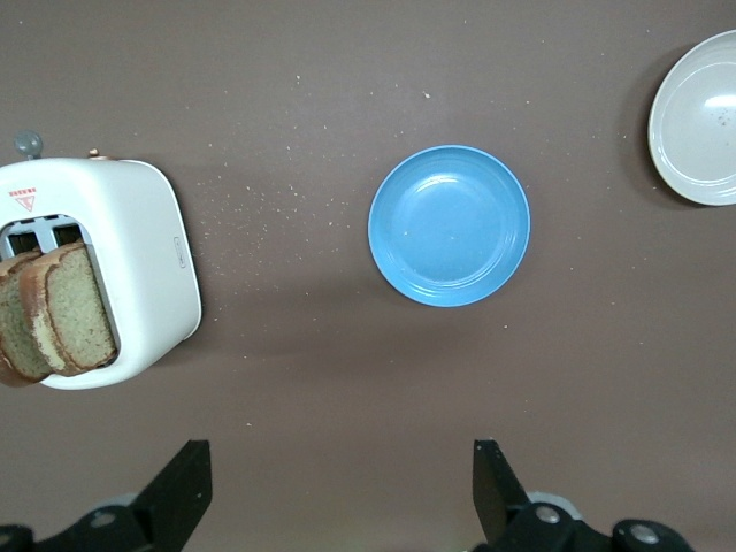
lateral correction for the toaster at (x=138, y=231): left
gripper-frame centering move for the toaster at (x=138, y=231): 22.3 centimeters to the left; 8.6 centimeters up
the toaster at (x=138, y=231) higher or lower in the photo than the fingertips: higher
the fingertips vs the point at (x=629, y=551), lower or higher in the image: higher
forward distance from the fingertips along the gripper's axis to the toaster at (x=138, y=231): 28.6 centimeters
